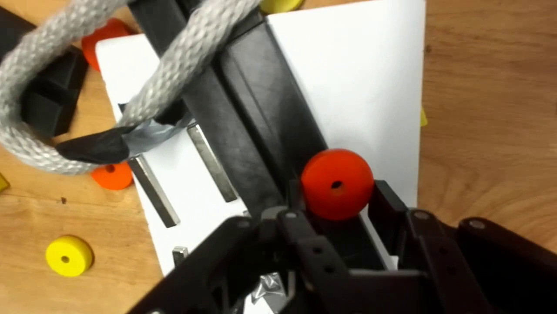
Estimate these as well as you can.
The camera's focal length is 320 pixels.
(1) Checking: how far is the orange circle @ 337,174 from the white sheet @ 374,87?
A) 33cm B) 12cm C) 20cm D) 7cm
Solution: D)
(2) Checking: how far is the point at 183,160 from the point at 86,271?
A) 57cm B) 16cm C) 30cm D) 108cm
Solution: B)
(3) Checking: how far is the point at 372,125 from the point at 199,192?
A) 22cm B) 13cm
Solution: B)
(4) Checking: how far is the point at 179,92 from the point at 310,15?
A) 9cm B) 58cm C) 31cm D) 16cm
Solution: A)
